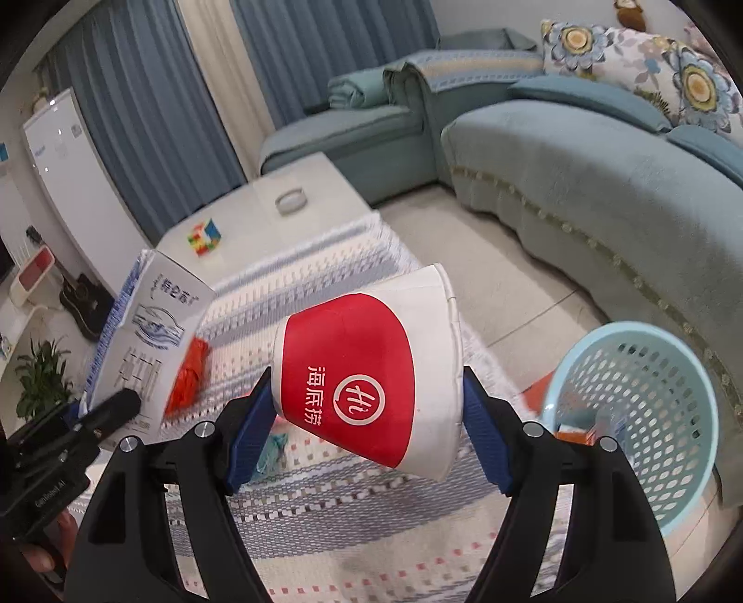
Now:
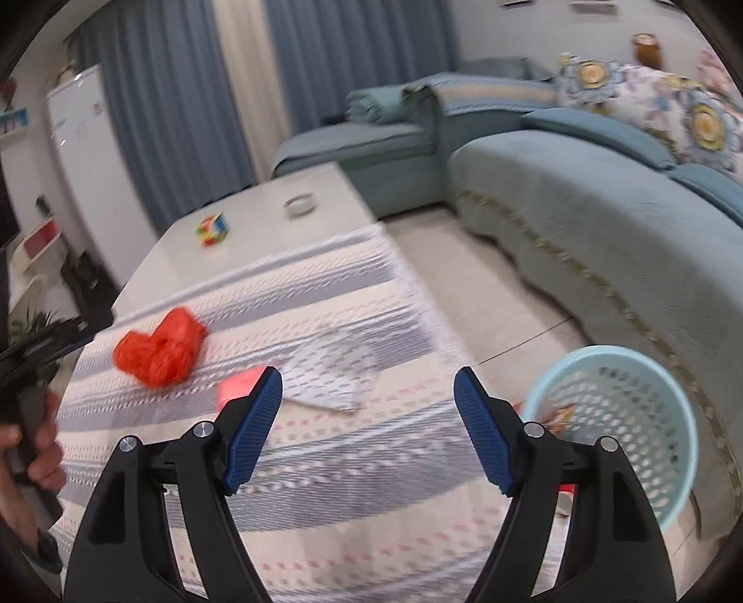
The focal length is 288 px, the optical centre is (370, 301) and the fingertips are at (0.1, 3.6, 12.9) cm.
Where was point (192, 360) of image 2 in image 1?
[197, 381]
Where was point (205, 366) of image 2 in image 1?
[211, 386]
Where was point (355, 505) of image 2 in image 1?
[375, 526]
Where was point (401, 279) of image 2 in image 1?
[408, 269]
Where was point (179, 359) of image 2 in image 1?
[184, 381]
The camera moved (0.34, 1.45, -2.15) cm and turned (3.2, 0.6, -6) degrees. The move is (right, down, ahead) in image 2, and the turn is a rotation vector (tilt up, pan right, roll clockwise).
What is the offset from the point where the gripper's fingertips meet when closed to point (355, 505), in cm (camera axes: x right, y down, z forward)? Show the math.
Same point in image 1: (375, 526)
Lens distortion: too large to triangulate
Depth ≈ 16.6 cm
Right of the camera ≈ -1.1 cm
Down from the camera ≈ 14.5 cm
From the fingertips = (right, down, depth) − fingertips = (-1.1, 14.5, 16.6) − (0.1, 3.6, 12.9) = (-1.2, 10.9, 3.7) cm
Between the fingers? no
